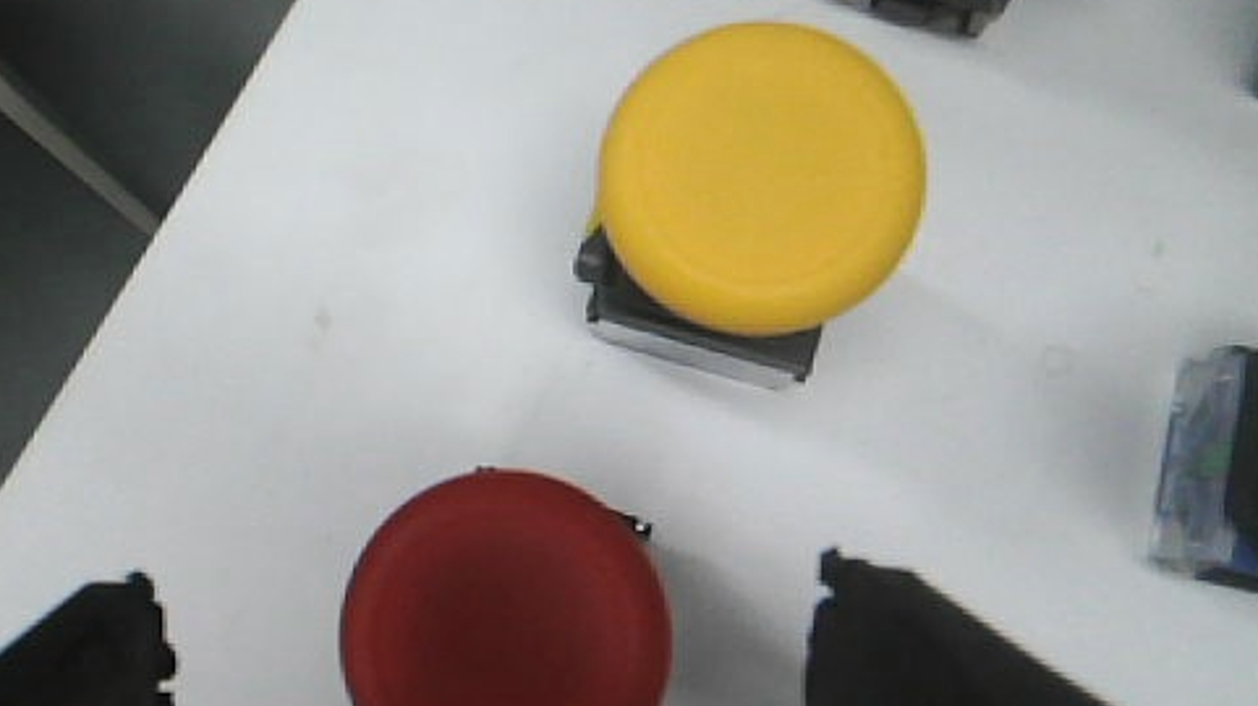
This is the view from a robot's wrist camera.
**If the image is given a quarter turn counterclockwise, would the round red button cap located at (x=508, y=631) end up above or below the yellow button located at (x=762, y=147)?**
below

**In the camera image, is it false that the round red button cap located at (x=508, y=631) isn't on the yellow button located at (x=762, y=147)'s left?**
yes

